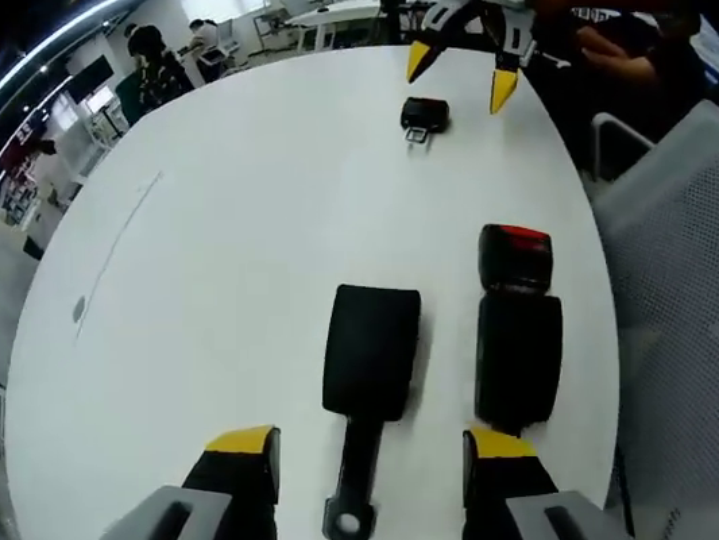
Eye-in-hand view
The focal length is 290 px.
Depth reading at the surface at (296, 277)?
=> ~213 mm
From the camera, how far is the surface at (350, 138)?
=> ~295 mm
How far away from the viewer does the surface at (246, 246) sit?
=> ~239 mm
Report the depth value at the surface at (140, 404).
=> ~178 mm
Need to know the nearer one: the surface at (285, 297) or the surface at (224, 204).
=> the surface at (285, 297)
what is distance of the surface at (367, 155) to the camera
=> ~274 mm
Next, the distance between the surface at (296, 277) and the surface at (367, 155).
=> ~147 mm
